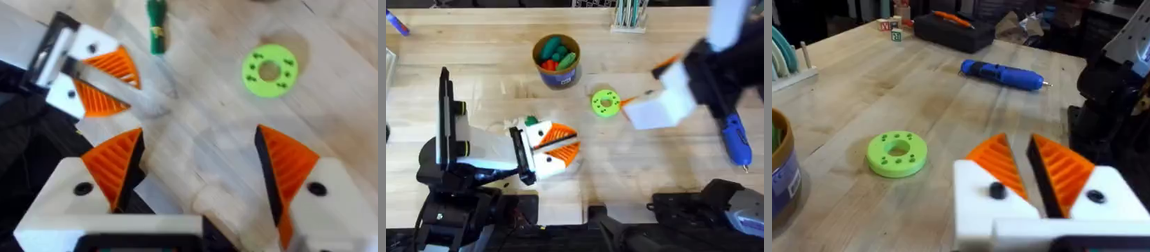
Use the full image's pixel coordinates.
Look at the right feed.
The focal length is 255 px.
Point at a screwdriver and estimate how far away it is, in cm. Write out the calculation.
Pixel: (1002, 74)
Edges: (960, 67), (1050, 85)
Apparent size = sqrt((1050 - 960)**2 + (85 - 67)**2) = 92 px
Actual size ~ 23.4 cm
Distance from the camera = focal length * actual size / apparent size = 255 * 23.4 / 92 = 64.9 cm
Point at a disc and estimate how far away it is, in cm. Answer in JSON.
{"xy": [896, 152], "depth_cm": 39.8}
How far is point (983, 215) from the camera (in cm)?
10.2
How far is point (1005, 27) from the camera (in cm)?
132.9
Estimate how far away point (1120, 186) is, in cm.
11.4
